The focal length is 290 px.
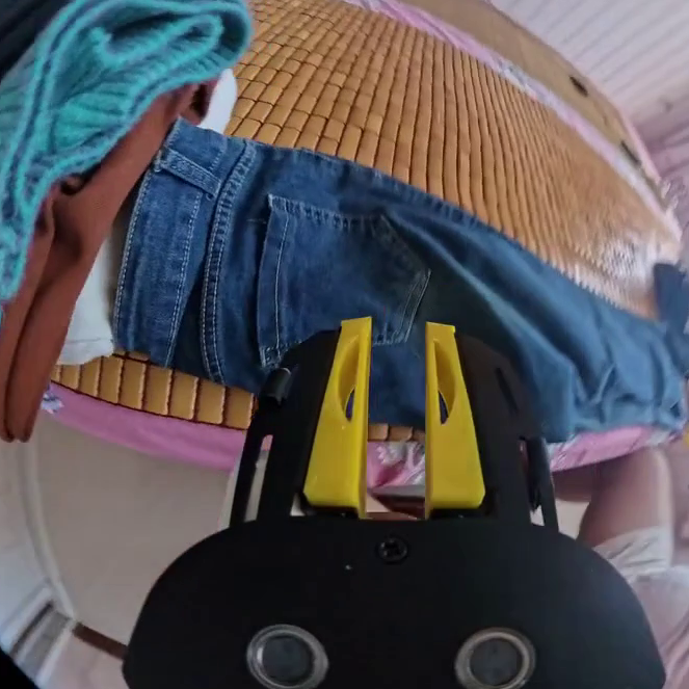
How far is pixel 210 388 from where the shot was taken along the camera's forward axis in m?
0.270

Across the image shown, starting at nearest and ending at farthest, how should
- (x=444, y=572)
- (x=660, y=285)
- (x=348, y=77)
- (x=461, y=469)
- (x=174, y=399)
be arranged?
1. (x=444, y=572)
2. (x=461, y=469)
3. (x=174, y=399)
4. (x=348, y=77)
5. (x=660, y=285)

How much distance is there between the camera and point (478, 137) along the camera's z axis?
1.379ft

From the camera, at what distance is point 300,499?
0.219 feet

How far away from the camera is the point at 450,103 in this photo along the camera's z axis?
1.381ft

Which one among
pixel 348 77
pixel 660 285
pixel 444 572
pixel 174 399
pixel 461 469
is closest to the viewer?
pixel 444 572

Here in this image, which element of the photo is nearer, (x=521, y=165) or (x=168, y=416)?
(x=168, y=416)

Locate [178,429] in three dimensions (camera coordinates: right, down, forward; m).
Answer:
(-0.171, 0.087, 0.271)

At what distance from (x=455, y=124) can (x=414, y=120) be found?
3.82 inches

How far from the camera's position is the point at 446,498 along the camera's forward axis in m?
0.061

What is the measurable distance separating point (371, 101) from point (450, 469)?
52.9cm

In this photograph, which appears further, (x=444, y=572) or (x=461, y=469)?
(x=461, y=469)

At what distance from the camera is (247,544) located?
53mm

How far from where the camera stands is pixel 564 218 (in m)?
0.461

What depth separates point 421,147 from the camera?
0.377 meters

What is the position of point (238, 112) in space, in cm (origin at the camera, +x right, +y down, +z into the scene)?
(-16.2, -30.4, 31.2)

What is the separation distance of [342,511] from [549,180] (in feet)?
2.380

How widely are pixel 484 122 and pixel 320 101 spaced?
1.146 ft

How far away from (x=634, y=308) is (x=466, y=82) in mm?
719

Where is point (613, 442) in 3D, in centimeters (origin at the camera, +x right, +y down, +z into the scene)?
(51.1, 21.1, 39.1)

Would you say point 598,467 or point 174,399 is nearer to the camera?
point 174,399

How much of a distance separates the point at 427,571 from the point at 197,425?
281mm

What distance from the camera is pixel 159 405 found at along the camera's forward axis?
0.259m
